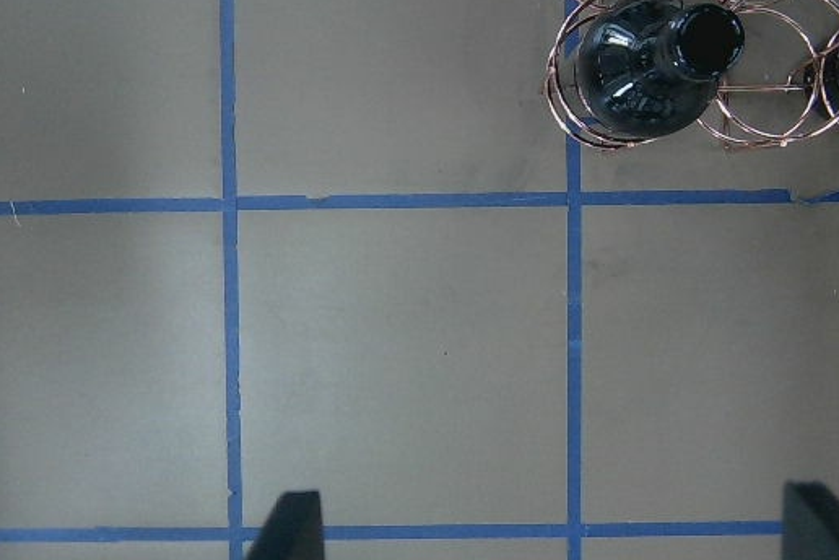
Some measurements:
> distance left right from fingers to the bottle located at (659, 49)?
Right: 5.5 centimeters.
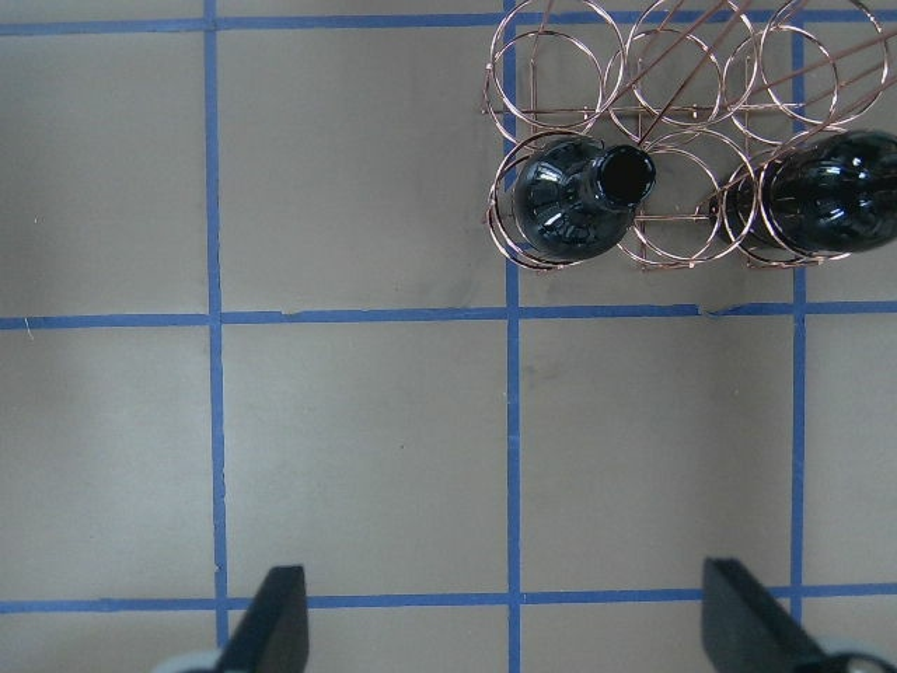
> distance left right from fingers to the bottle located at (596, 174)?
Right: 5.0 centimeters.
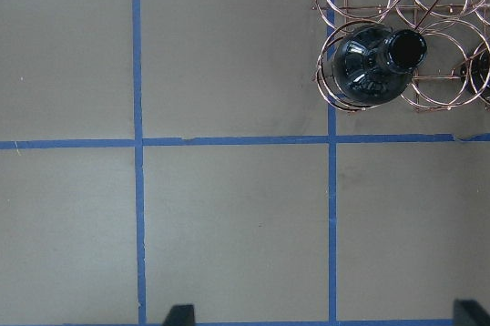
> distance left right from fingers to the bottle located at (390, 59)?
Right: 5.4 centimeters.
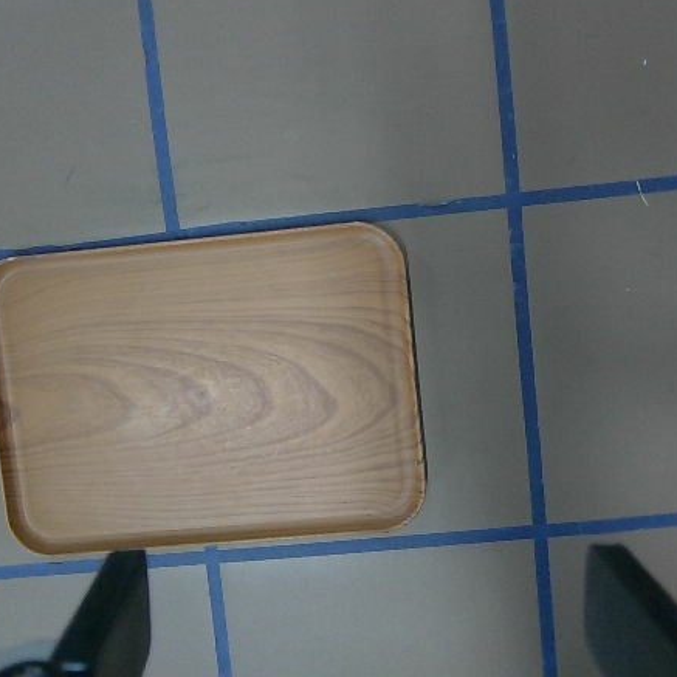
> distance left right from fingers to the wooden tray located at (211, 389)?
Left: 8.5 centimeters.
